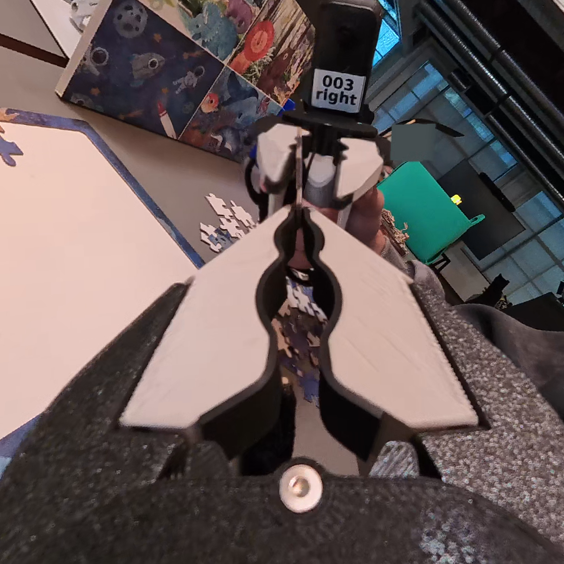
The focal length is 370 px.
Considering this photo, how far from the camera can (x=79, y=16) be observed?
17.02 inches

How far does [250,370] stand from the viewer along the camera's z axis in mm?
75

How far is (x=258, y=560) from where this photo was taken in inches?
1.92

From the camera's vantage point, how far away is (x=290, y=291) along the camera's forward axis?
441mm

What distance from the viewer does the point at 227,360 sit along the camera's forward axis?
0.08m

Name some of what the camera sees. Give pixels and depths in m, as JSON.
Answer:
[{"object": "puzzle box", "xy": [189, 3], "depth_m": 0.340}, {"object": "shiny metal screw", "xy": [298, 485], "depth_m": 0.056}]

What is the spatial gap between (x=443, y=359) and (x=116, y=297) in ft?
0.73

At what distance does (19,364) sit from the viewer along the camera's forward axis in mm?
185

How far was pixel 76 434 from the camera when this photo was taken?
2.64 inches

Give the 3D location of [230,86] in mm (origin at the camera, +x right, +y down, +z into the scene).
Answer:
(-65, -250, 456)

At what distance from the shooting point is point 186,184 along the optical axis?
0.41 metres

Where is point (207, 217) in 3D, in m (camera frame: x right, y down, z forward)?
(-0.080, -0.073, 0.404)
